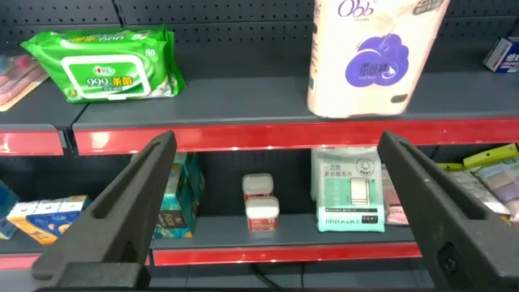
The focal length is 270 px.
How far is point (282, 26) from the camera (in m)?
0.587
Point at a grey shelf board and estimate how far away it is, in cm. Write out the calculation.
Position in the image: (220, 231)
Edge pixels: (281, 215), (282, 245)
Size in pixels = √((282 - 281)² + (245 - 215)²) = 30 px
Actual size ≈ 8.4 cm
Distance from the camera = focal length · actual size / size in pixels = 270 · 8.4 / 30 = 75.6 cm
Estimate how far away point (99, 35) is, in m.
0.406
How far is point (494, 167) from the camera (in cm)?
80.0
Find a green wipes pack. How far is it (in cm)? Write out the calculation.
Position in the image: (105, 65)
Edge pixels: (101, 29), (104, 100)
Size in pixels = √((104 - 101)² + (100 - 29)²) = 71 px
Actual size ≈ 10.8 cm
Distance from the camera = focal length · actual size / size in pixels = 270 · 10.8 / 71 = 41.1 cm
